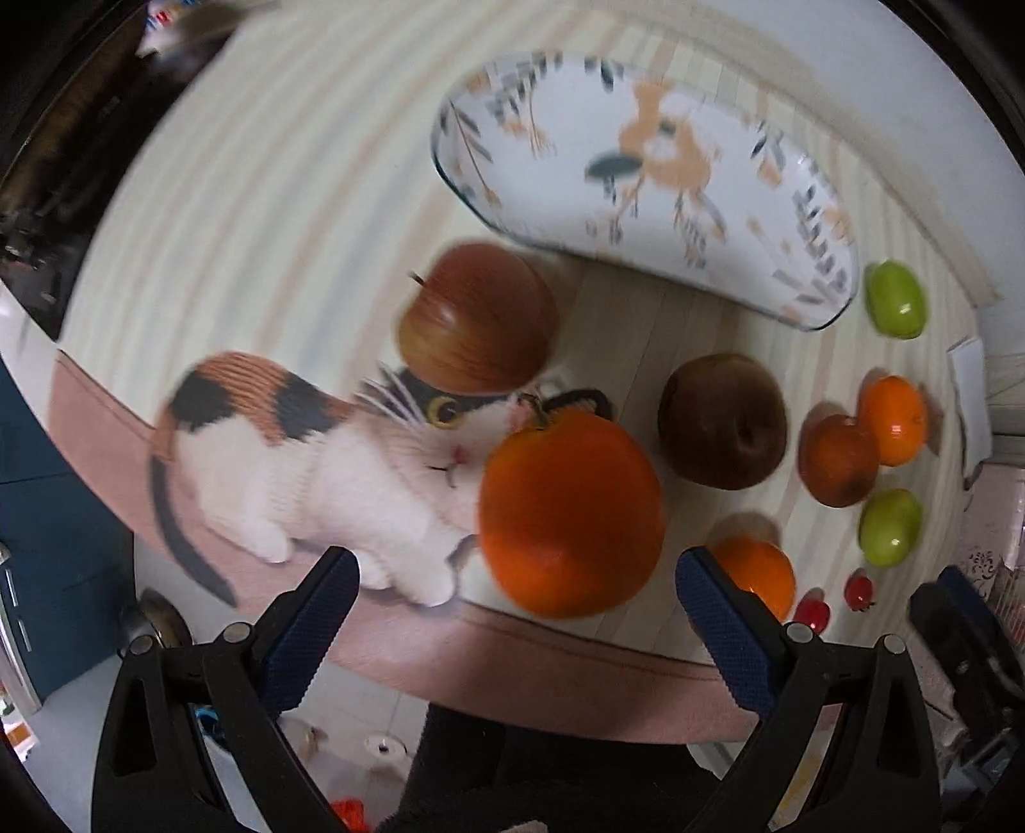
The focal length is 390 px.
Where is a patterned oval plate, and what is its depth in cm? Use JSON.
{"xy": [596, 157], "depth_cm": 17.8}
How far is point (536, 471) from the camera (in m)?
0.132
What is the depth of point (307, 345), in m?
0.183
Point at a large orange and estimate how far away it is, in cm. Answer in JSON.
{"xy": [571, 519], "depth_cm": 12.5}
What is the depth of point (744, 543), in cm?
17.9
